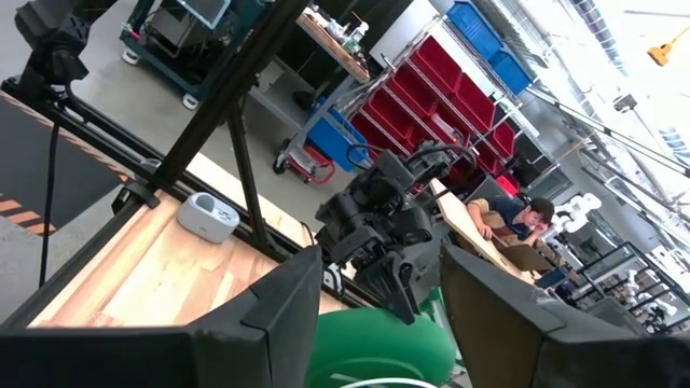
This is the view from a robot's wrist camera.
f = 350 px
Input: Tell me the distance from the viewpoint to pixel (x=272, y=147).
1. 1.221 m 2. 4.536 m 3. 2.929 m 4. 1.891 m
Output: 3
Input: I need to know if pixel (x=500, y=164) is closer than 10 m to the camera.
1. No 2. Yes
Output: 2
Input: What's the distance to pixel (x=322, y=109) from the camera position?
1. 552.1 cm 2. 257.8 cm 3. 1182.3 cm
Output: 2
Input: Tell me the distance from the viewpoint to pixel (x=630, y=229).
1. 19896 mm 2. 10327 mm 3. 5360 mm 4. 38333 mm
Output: 3
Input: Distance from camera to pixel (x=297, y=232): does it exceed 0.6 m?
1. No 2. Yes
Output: 2
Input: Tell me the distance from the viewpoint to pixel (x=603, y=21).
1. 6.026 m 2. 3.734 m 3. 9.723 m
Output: 2
